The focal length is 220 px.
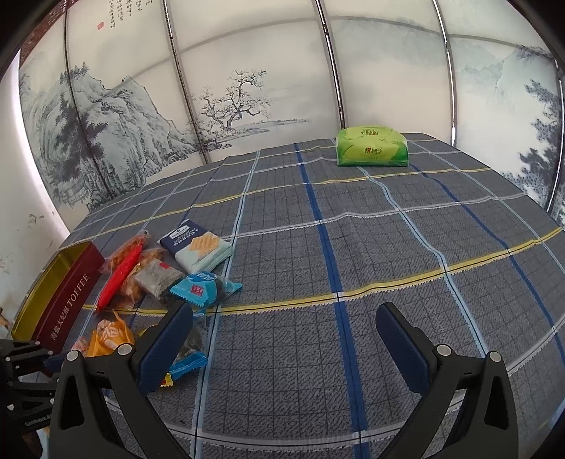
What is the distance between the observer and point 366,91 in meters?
0.560

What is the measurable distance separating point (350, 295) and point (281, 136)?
2.110 ft

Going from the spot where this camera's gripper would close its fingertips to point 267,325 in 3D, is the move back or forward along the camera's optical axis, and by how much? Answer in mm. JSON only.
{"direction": "forward", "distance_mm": 31}

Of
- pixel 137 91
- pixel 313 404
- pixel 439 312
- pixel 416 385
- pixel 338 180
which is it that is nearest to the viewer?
pixel 416 385

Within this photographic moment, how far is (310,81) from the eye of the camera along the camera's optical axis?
0.554m

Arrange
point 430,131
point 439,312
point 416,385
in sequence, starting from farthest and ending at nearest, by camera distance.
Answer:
point 430,131
point 439,312
point 416,385

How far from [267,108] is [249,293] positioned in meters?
0.639

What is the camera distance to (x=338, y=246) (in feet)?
0.699

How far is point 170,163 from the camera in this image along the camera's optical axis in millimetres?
711

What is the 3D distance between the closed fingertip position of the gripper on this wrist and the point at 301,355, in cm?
4.6

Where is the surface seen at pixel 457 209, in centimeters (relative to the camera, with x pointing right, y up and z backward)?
(23.3, 4.0, -22.0)

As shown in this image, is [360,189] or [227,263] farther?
[360,189]

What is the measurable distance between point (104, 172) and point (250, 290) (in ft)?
3.084

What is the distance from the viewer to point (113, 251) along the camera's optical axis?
313 millimetres

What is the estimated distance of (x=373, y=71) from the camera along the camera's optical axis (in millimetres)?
511

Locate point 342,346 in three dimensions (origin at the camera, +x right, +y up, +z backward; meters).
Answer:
(0.041, -0.075, -0.134)

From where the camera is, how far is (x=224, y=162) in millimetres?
564

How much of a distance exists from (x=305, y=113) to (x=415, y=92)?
0.426 m

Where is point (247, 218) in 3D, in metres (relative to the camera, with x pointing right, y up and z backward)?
(-0.050, 0.029, -0.294)

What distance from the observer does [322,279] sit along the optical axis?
18.7 cm

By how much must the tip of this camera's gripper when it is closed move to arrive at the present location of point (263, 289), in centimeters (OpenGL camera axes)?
(-1.9, -0.9, -6.2)

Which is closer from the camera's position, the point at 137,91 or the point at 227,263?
the point at 227,263

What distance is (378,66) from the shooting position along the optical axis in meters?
0.497

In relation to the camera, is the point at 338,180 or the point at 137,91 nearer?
the point at 338,180

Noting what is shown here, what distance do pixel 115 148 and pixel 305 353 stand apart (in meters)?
0.952

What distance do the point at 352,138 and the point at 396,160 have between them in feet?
0.294

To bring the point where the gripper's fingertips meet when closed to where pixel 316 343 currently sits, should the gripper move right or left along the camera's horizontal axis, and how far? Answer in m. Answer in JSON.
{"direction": "right", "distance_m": 0.022}
